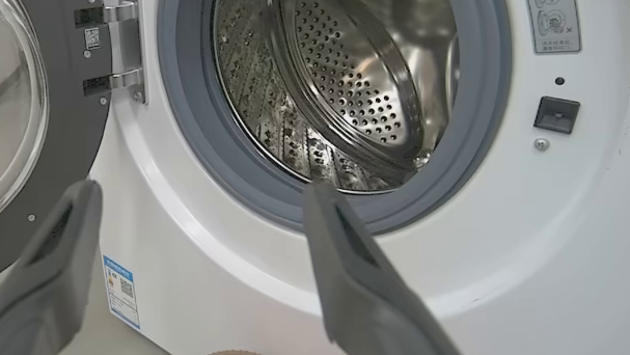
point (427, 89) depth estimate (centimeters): 82.7
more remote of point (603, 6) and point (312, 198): point (603, 6)
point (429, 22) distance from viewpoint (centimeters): 78.3
